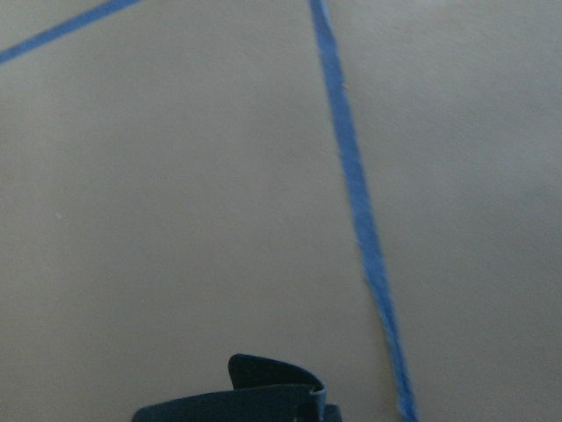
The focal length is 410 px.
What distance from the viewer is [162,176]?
0.776ft

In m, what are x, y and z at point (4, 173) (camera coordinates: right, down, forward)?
(-0.190, -0.025, 0.278)

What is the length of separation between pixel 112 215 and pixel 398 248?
167 millimetres

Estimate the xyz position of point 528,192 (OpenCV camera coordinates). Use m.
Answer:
(0.105, -0.007, 0.172)

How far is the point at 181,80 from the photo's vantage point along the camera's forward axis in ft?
0.783

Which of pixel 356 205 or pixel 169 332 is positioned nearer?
pixel 356 205

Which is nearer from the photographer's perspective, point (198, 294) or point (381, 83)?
point (381, 83)

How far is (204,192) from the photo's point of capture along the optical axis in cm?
22.6

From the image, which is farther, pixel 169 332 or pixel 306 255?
pixel 169 332

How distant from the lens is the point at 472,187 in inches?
7.08

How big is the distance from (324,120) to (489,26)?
0.085 m

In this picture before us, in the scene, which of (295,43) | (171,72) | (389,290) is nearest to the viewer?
(389,290)

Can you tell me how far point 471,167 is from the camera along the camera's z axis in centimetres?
18.1

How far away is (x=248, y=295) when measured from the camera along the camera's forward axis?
210 mm

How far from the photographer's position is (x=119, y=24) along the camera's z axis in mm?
259

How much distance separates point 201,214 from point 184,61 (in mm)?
92

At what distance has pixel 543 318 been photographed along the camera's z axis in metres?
0.166

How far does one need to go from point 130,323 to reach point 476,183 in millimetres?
197

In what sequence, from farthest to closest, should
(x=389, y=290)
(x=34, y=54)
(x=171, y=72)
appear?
(x=34, y=54)
(x=171, y=72)
(x=389, y=290)

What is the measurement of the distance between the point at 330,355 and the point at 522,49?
0.164m

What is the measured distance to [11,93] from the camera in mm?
284

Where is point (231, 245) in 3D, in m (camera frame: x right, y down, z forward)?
(-0.027, 0.019, 0.217)

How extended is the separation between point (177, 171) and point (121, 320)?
0.303 feet
